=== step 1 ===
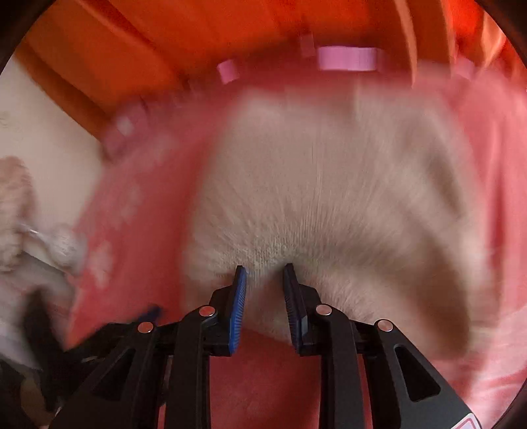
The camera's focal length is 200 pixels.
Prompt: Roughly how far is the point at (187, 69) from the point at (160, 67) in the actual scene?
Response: I'd say 8.0 cm.

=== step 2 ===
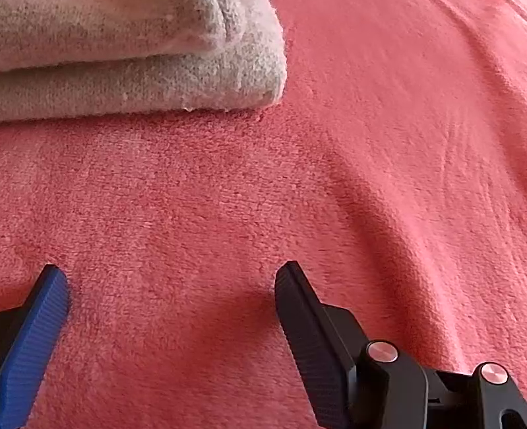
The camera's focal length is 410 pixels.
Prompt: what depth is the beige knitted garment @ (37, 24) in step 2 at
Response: Depth: 11.7 cm.

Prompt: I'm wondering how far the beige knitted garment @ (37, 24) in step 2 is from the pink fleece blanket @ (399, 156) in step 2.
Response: Around 16.3 cm.

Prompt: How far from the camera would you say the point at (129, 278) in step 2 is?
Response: The point at (129, 278) in step 2 sits about 12.5 cm away.

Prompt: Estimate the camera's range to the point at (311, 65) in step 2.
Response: Its depth is about 20.6 cm.

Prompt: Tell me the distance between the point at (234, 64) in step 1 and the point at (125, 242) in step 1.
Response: roughly 49.7 cm

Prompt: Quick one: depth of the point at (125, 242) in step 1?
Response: About 35.6 cm from the camera.

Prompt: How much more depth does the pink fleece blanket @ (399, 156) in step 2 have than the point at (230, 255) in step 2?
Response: Something like 4.3 cm.

